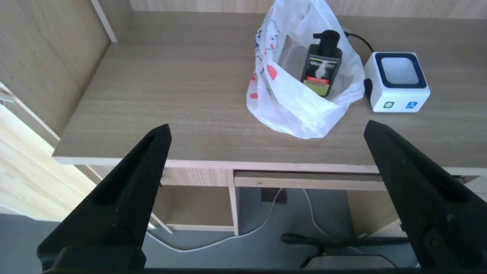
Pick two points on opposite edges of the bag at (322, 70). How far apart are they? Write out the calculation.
True size ≈ 20.3 cm
Edges: (255, 60), (364, 77)
Apparent size = sqrt((364 - 255)^2 + (77 - 60)^2) = 110 px
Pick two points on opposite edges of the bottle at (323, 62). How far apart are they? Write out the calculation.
True size ≈ 6.2 cm
Edges: (307, 56), (339, 68)
Apparent size = sqrt((339 - 307)^2 + (68 - 56)^2) = 34 px
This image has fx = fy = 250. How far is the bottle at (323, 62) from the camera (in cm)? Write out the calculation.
Depth = focal length * true size / apparent size = 250 * 6.2 / 34 = 45.6 cm
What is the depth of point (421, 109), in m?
0.510
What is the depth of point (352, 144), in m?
0.457
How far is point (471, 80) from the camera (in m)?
0.562
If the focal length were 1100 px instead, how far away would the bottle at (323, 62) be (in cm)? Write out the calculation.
Depth = focal length * true size / apparent size = 1100 * 6.2 / 34 = 200.6 cm
